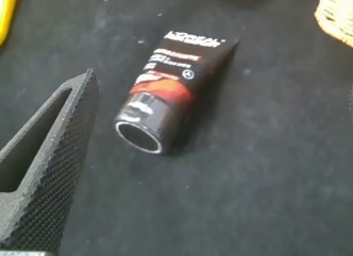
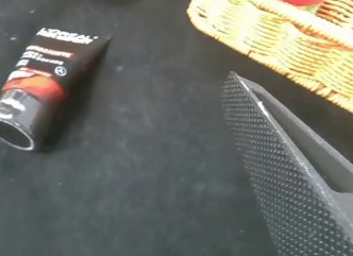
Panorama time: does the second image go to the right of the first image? Yes
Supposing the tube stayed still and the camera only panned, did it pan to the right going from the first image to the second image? Yes
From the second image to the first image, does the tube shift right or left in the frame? Right
